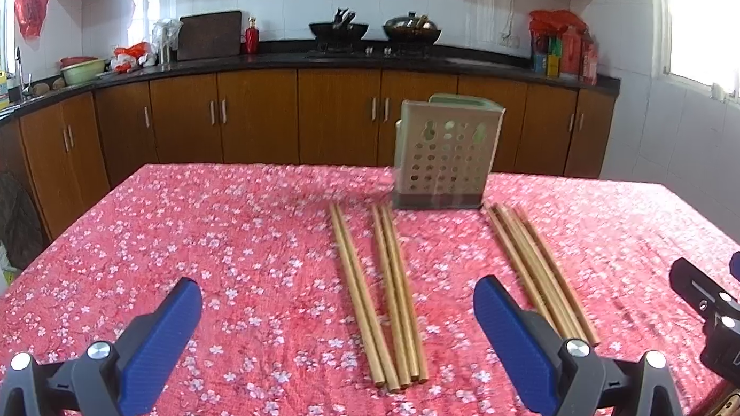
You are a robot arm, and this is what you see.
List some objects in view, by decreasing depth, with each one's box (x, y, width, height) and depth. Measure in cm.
- red bottle: [245, 17, 14, 37], 173.8 cm
- dark cutting board: [178, 10, 64, 51], 173.8 cm
- red plastic bag: [529, 10, 60, 25], 167.3 cm
- black wok: [383, 26, 58, 19], 155.2 cm
- black wok: [309, 22, 60, 22], 152.3 cm
- beige plastic utensil holder: [394, 95, 110, 114], 39.2 cm
- wooden chopstick: [484, 206, 72, 122], 35.6 cm
- wooden chopstick: [332, 204, 68, 187], 29.6 cm
- wooden chopstick: [372, 205, 39, 183], 24.6 cm
- wooden chopstick: [495, 205, 85, 133], 22.3 cm
- wooden chopstick: [382, 206, 47, 177], 21.9 cm
- wooden chopstick: [517, 208, 83, 139], 20.9 cm

